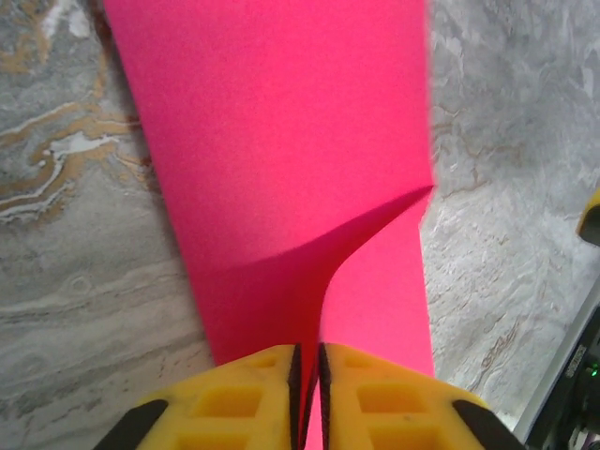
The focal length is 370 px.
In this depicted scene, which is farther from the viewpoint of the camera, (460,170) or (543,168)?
(543,168)

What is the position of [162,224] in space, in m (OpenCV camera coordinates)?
(-0.032, 0.000, 0.082)

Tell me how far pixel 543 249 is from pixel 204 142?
0.254m

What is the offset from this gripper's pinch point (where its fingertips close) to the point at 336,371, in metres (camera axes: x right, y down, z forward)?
(0.005, -0.006, -0.021)

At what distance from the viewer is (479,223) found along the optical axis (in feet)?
0.599

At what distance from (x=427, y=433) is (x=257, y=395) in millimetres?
30

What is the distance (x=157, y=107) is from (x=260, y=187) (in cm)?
3.1

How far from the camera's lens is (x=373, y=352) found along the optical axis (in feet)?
0.448

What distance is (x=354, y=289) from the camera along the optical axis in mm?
126

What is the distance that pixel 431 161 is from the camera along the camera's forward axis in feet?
0.486

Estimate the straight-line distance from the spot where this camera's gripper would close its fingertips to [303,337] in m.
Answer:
0.019

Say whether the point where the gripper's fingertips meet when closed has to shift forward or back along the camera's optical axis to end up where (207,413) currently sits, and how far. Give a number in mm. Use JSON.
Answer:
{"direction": "back", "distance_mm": 32}

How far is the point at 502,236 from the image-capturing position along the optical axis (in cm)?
20.3

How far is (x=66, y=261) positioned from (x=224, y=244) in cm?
3.4

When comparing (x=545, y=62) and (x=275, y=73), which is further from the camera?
(x=545, y=62)

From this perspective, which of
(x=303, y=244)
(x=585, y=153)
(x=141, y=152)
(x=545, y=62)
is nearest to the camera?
(x=141, y=152)

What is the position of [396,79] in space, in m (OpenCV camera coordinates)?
(0.032, -0.051, 0.128)

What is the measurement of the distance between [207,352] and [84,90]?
2.54 inches

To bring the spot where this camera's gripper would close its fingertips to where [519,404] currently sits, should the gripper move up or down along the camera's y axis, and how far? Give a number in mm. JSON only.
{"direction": "down", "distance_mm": 92}

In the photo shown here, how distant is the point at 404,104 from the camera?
0.133 meters

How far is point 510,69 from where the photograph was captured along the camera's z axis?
0.186 meters

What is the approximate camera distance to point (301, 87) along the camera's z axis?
0.335 feet

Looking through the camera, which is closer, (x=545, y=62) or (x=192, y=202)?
(x=192, y=202)

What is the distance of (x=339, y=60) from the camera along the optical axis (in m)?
0.110

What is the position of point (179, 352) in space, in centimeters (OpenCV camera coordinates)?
(-3.0, 3.0, 8.8)

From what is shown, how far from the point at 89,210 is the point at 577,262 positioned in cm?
36.7

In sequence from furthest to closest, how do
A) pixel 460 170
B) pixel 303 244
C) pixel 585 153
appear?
pixel 585 153 > pixel 460 170 > pixel 303 244
